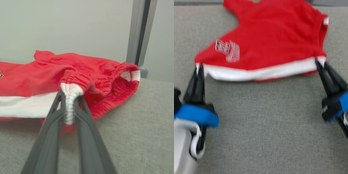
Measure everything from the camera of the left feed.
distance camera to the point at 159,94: 22.8 cm
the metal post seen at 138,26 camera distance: 46.5 cm
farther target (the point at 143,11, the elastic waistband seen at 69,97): The point at 143,11
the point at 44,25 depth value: 58.6 cm
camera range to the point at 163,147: 14.8 cm
